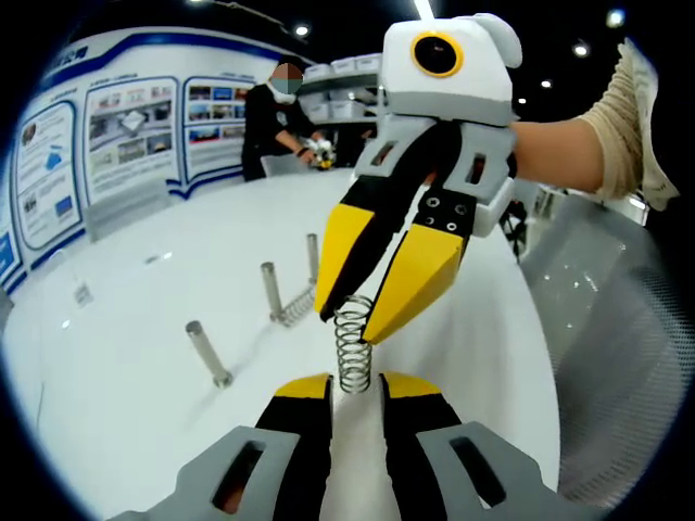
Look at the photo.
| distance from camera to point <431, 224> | 8cm. |
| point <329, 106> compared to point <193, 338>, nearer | Point <193, 338>. |
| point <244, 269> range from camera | 29cm. |
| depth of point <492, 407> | 12cm. |
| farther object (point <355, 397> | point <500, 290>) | Point <500, 290>. |
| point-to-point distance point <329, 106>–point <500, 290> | 276cm. |
